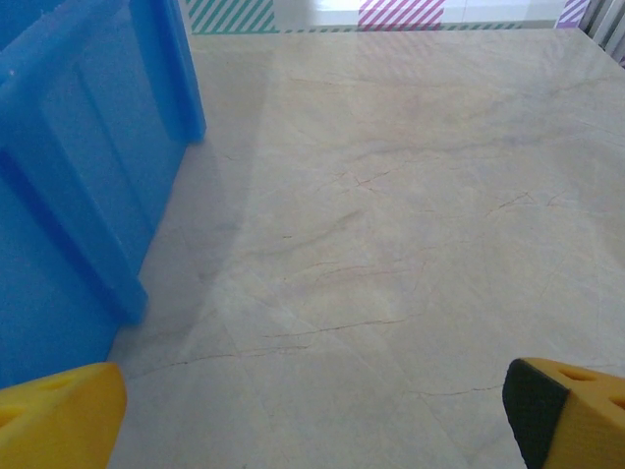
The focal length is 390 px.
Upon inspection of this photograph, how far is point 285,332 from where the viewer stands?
171mm

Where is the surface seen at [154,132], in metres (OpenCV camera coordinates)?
(-0.081, -0.053, 0.198)

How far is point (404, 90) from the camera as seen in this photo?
0.989 feet

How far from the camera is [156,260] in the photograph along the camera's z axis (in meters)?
0.198

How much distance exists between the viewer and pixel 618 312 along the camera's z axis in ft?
0.578

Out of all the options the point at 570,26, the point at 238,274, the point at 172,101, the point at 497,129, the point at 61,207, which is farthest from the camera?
the point at 570,26

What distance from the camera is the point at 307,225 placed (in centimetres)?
21.2

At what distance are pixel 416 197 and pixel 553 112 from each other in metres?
0.144

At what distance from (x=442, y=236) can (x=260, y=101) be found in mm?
174

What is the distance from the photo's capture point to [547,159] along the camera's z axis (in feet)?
0.808

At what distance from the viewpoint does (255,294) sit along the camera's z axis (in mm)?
184

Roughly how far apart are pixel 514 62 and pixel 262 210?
0.266 meters

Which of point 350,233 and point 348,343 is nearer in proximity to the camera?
point 348,343

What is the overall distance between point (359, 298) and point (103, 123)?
131 mm

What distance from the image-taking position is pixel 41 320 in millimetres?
118

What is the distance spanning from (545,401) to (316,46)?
1.142 ft

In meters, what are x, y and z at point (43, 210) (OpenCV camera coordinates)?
(-0.081, -0.007, 0.114)

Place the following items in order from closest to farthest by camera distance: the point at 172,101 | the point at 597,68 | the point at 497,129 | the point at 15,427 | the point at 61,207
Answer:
the point at 15,427
the point at 61,207
the point at 172,101
the point at 497,129
the point at 597,68

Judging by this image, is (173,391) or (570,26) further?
(570,26)

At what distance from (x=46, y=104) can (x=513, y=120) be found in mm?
278

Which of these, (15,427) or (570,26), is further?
(570,26)

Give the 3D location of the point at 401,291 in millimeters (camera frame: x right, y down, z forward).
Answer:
(42, 27, 185)

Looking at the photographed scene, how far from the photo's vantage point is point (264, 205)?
0.222 m
